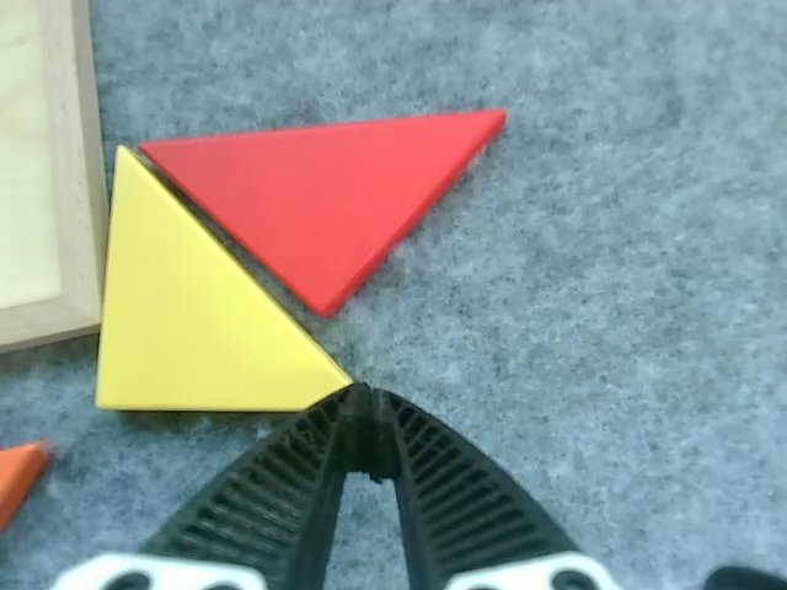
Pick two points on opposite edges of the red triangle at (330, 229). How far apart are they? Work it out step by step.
Physical span ≈ 4.7 cm
Opposite edges: (321, 126), (338, 308)
Span in the image = √((338 − 321)² + (308 − 126)²) = 183 px
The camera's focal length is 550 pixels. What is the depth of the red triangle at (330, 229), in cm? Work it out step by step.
Depth = focal length × physical span ÷ span in the image = 550 × 4.7 ÷ 183 = 14.1 cm
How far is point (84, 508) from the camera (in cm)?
13.7
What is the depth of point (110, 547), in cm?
13.5
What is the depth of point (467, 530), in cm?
8.5
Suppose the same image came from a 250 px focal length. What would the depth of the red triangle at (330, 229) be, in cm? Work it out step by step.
Depth = focal length × physical span ÷ span in the image = 250 × 4.7 ÷ 183 = 6.4 cm
